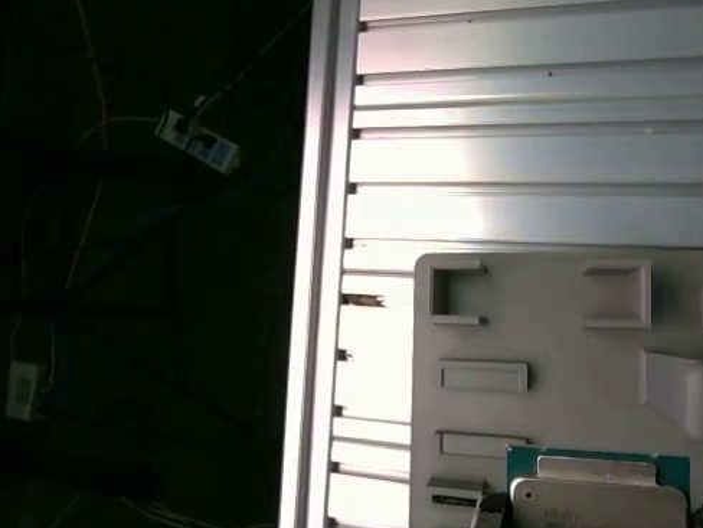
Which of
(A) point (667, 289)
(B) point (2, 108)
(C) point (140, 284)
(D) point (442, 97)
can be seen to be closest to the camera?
(A) point (667, 289)

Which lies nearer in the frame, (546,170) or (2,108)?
(546,170)

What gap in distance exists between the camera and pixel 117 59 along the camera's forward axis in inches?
53.72

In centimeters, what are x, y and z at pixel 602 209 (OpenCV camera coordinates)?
(15.2, -3.3, 34.5)

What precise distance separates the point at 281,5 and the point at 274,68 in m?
0.14

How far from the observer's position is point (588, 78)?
356 mm

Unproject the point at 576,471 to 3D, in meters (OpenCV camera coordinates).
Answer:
(0.067, 0.062, 0.165)

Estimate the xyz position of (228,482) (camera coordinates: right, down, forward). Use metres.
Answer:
(-0.262, 0.465, 1.193)

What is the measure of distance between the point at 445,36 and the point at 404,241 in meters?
0.14

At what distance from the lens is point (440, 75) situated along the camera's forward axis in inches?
15.04

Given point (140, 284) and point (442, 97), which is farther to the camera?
point (140, 284)

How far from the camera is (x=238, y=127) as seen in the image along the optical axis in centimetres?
126.7

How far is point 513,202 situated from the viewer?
36.0cm

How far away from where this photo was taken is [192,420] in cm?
123.2

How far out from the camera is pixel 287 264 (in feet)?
3.97

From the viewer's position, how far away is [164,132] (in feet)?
4.33

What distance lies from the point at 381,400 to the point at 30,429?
4.270ft

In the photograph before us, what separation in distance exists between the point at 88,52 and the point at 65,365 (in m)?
0.74

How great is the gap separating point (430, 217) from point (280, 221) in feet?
2.87

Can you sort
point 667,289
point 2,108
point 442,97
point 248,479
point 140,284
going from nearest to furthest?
point 667,289 < point 442,97 < point 248,479 < point 140,284 < point 2,108

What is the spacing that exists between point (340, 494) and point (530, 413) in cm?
13.4

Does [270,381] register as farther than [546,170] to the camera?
Yes

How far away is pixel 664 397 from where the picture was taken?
0.26 meters
